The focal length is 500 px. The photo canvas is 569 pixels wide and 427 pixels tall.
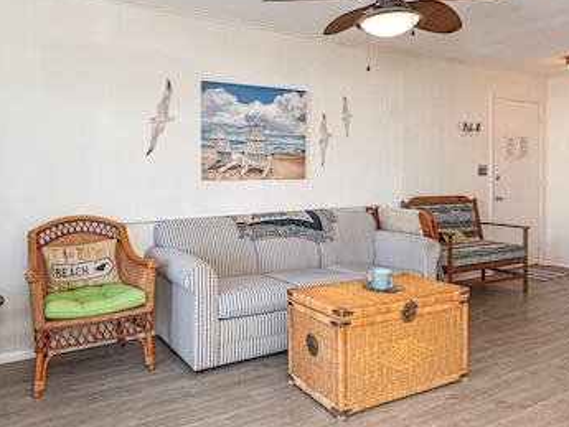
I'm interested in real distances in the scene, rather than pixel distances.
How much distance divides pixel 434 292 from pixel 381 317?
433mm

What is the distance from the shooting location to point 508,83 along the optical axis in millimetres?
6011

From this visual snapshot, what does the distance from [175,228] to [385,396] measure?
1877 mm

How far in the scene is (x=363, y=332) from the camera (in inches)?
103

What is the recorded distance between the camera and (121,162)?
3613mm

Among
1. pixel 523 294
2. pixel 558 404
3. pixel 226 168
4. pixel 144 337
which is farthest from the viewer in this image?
pixel 523 294

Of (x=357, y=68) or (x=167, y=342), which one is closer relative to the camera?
(x=167, y=342)

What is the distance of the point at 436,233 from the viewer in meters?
4.50

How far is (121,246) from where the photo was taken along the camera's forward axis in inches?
137

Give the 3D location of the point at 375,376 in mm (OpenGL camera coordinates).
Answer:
(474, -844, -2677)

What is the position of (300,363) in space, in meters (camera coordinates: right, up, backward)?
(0.09, -0.84, -2.89)

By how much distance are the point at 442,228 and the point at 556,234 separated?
7.20 feet

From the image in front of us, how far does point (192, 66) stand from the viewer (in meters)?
3.84

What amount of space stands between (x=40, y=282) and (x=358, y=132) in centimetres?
309

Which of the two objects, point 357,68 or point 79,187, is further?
point 357,68

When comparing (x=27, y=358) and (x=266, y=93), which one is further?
(x=266, y=93)

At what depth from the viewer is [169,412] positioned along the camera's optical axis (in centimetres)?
267

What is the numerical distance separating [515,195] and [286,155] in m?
3.43

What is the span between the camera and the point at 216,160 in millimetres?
4011

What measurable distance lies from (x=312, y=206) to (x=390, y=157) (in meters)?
1.09

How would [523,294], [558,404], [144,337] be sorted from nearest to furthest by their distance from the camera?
[558,404], [144,337], [523,294]

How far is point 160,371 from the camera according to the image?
3.20m

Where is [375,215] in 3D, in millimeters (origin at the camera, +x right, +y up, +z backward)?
(859, -4, -4724)
